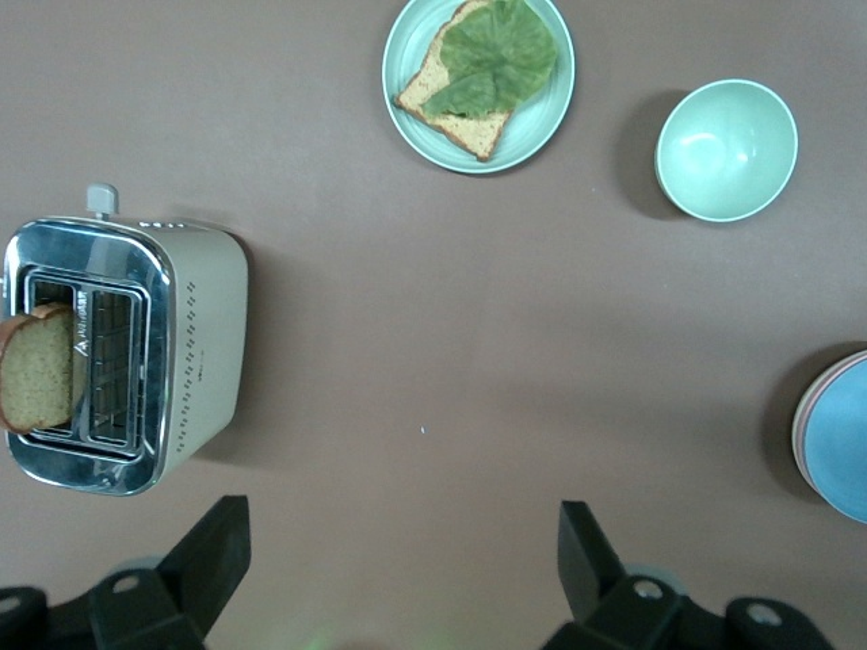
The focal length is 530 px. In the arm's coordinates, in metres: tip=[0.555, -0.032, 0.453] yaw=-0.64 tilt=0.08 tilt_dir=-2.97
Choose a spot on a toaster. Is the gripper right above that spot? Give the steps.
Toaster: at (129, 356)
Going straight down, the gripper lands at: (450, 327)
Offset right in the image ≈ -0.295 m
Offset up in the image ≈ -0.003 m
Image right, in the arm's axes = (cos(yaw), sin(yaw)) = (cos(-0.64), sin(-0.64)) = (0.802, -0.597)
Image up, in the arm's axes = (-sin(yaw), cos(yaw)) = (0.597, 0.802)
Move = offset right · image right + offset up · image up = -0.295 · (0.802, -0.597) + (-0.003) · (0.597, 0.802) = (-0.238, 0.174) m
Goal = tip + move = (0.555, -0.032) + (-0.238, 0.174) = (0.317, 0.142) m
Length of the move = √((-0.238)² + 0.174²) = 0.295 m
Lined up (within 0.02 m)? 0.295 ≥ 0.02, so no
